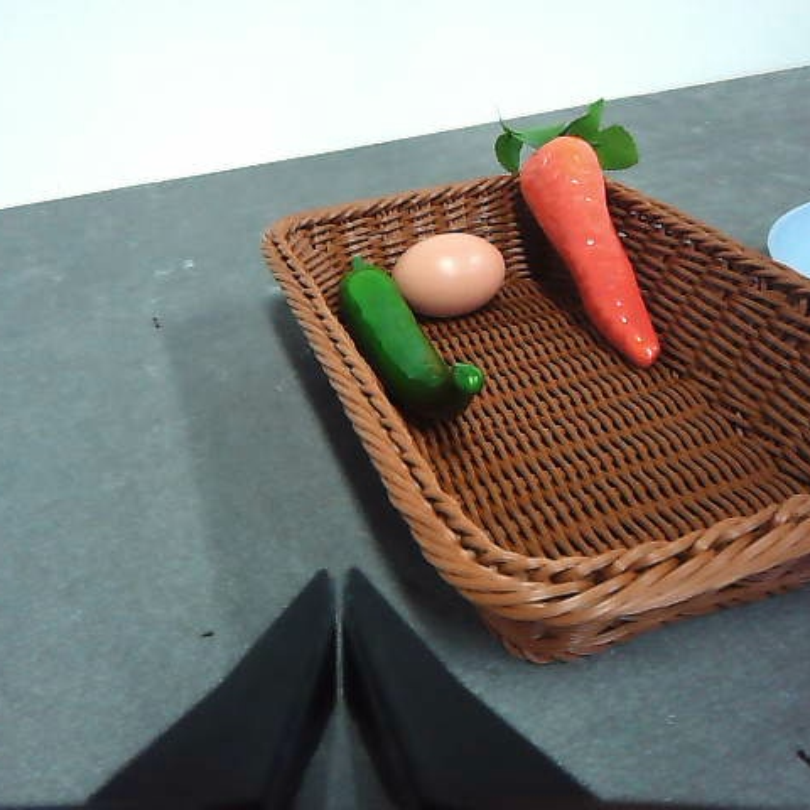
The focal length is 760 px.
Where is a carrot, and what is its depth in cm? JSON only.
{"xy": [596, 245], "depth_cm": 37.7}
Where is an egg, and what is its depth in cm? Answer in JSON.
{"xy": [446, 275], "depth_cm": 39.1}
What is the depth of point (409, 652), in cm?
9.2
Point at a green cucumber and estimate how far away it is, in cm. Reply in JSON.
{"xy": [399, 343], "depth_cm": 34.8}
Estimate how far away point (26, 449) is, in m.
0.371
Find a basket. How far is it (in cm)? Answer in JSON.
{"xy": [463, 540], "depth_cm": 20.6}
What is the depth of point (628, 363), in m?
0.363
